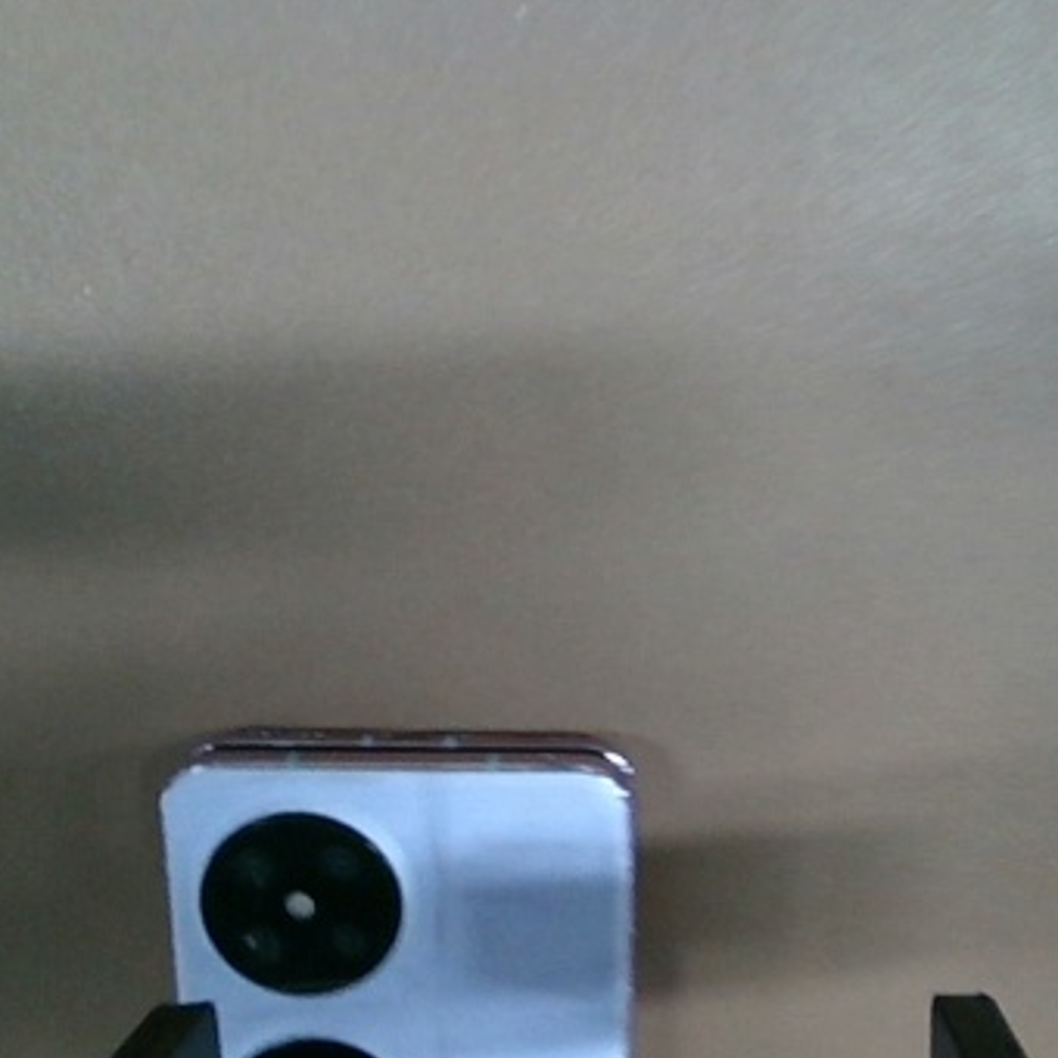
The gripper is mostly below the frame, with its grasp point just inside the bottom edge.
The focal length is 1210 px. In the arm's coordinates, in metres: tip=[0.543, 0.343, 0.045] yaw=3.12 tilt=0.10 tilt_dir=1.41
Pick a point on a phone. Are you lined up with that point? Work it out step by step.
Phone: at (437, 984)
Going straight down, the gripper lands at: (588, 938)
Error right in the picture: about -0.023 m
Error up in the picture: about -0.007 m
Picture right, in the arm's axes = (cos(yaw), sin(yaw)) = (cos(3.12), sin(3.12)) = (-1.000, 0.022)
Picture up, in the arm's axes = (-sin(yaw), cos(yaw)) = (-0.022, -1.000)
Move = error right * picture right + error up * picture up = -0.023 * (-1.000, 0.022) + (-0.007) * (-0.022, -1.000) = (0.023, 0.006) m
New position = tip + move = (0.543, 0.343) + (0.023, 0.006) = (0.566, 0.349) m
Distance to move = sqrt(0.023^2 + 0.006^2) = 0.024 m
Lined up (within 0.02 m)? 0.024 >= 0.02, so no
